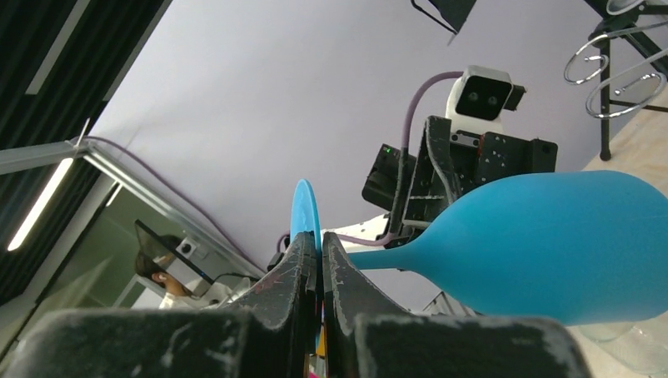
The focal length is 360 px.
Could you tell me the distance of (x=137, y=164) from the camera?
845 mm

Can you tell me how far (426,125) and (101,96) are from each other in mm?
2988

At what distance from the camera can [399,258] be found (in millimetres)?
165

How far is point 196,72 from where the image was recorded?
2.597ft

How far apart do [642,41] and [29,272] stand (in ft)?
15.051

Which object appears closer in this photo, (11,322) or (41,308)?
(11,322)

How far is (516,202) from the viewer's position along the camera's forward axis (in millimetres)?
164

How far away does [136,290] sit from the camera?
3.572 m

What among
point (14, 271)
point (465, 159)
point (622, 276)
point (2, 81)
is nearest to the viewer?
point (622, 276)

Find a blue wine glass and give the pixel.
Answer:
(559, 244)

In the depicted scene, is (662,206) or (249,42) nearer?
(662,206)

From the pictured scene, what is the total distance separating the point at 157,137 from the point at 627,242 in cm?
87.5

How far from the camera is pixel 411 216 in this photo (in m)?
0.318

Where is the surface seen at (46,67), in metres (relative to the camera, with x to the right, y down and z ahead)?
(-1.655, -0.701, 2.019)

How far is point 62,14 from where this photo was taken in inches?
75.57

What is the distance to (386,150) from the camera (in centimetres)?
41.2

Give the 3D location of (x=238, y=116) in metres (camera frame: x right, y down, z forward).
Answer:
(-0.217, -0.164, 0.814)

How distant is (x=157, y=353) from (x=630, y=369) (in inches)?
23.65
